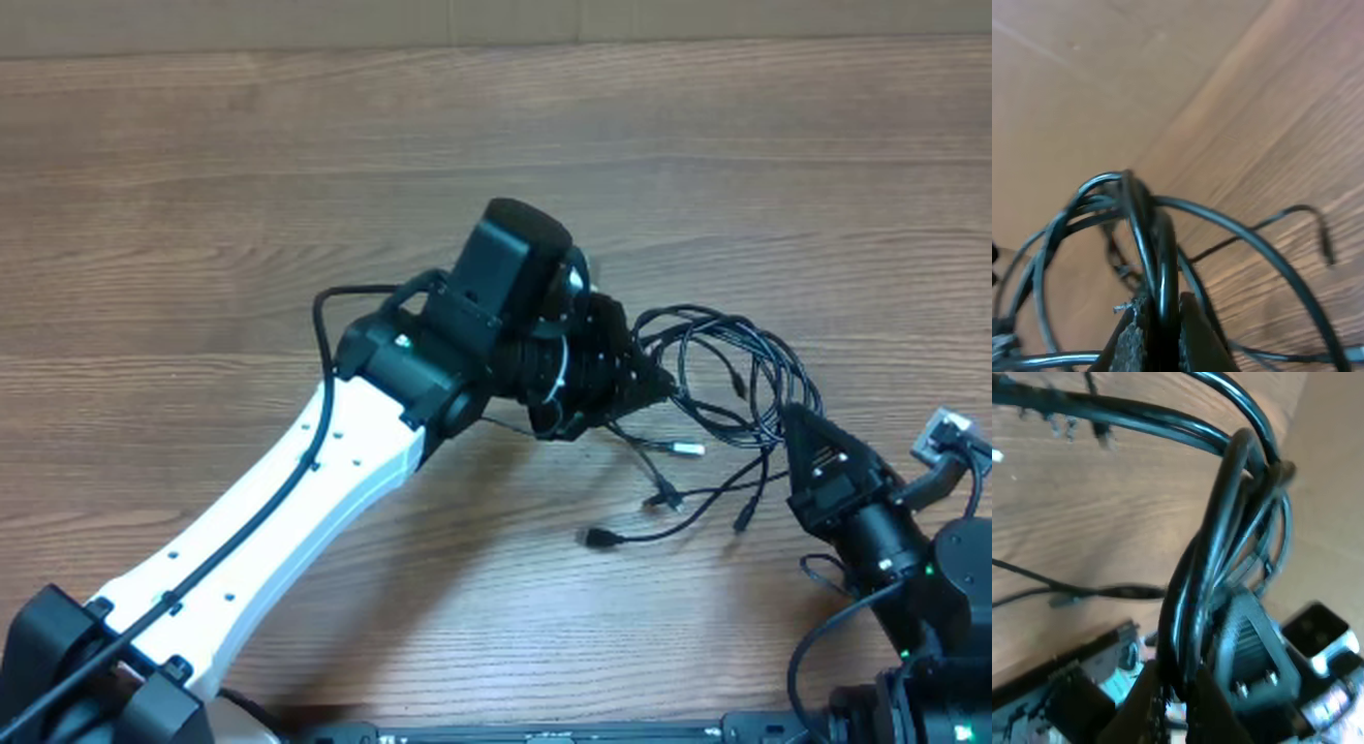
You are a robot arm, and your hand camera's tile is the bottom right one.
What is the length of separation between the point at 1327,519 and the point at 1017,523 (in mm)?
627

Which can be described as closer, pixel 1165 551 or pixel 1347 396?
pixel 1165 551

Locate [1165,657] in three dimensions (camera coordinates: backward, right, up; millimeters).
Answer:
(-87, -3, -26)

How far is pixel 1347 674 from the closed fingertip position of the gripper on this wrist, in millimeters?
189

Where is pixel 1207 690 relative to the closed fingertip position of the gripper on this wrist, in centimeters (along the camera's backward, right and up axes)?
(2.2, 0.6, 0.5)

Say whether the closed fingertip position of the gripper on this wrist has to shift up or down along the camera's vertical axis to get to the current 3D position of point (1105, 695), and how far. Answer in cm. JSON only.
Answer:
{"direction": "down", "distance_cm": 12.0}

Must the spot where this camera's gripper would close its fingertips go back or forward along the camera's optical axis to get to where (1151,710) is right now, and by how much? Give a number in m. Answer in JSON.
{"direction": "back", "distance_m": 0.026}

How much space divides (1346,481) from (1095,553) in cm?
54.7

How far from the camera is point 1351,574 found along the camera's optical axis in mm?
709

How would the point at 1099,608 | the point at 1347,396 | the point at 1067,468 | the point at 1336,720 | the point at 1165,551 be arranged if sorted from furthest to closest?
the point at 1347,396 → the point at 1165,551 → the point at 1099,608 → the point at 1067,468 → the point at 1336,720

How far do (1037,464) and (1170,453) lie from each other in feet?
0.607

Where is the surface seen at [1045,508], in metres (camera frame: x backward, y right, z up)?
(-0.302, -0.119, 0.044)

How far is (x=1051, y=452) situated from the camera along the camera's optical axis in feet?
0.922

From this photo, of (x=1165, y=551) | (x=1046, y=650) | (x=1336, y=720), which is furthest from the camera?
(x=1165, y=551)

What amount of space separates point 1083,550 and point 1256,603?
231mm

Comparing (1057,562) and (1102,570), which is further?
(1102,570)

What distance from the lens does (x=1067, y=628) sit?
1.321 ft

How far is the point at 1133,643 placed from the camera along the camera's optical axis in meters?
0.518

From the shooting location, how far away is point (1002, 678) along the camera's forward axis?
352 mm

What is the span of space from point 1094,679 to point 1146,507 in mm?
240

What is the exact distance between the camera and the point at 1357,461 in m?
0.660

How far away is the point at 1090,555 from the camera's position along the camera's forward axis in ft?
1.245

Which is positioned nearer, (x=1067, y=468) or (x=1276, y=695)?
(x=1276, y=695)

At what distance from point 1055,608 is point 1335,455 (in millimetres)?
612

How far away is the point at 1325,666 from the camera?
23.7 centimetres

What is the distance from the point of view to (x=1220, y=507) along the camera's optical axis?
0.084 meters

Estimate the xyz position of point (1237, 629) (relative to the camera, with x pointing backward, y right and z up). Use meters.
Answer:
(-0.195, 0.034, -0.042)
